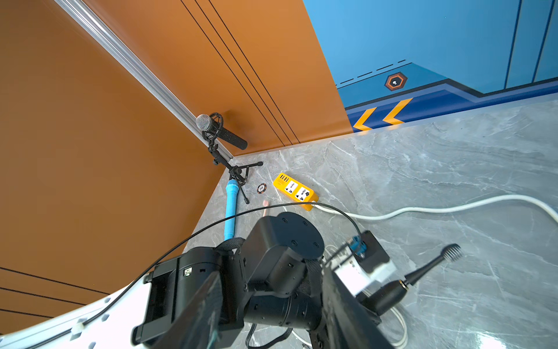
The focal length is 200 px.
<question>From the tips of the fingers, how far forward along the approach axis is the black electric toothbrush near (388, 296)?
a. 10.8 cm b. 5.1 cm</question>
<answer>a. 10.8 cm</answer>
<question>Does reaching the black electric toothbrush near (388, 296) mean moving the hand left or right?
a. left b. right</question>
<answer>b. right</answer>
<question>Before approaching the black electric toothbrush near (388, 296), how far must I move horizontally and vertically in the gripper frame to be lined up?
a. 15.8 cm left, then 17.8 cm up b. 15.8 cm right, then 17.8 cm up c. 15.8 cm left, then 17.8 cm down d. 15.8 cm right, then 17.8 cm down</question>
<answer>d. 15.8 cm right, then 17.8 cm down</answer>
